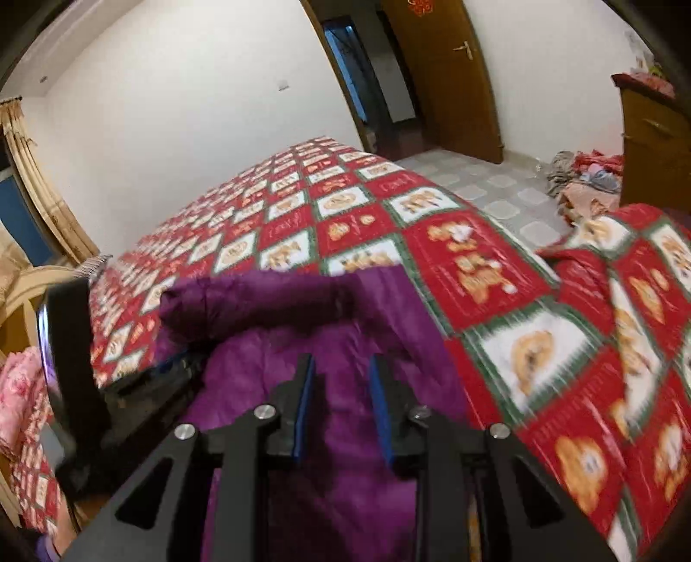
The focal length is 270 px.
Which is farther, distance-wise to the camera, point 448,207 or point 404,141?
point 404,141

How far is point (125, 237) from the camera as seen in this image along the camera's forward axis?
1621 millimetres

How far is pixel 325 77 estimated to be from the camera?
4.676ft

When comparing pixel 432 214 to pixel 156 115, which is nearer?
pixel 432 214

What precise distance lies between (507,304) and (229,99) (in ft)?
6.61

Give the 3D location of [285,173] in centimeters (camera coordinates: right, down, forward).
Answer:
(-14.2, -34.7, 66.3)

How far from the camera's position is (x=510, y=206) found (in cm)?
118.3

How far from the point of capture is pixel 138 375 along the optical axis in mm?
137

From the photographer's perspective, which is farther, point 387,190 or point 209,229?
point 209,229

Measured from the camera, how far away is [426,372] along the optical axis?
137mm

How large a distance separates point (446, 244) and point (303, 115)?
1.86 metres

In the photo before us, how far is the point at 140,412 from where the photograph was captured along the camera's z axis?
110mm

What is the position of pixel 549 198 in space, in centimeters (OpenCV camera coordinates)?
(121.6, -58.6, 108.9)

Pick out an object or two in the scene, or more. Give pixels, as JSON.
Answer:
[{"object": "jacket", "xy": [328, 337]}]

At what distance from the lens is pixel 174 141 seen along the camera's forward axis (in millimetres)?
1383

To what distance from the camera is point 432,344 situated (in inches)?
5.59

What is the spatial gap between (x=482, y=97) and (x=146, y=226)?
8.711ft

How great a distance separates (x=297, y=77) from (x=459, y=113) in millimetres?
1244
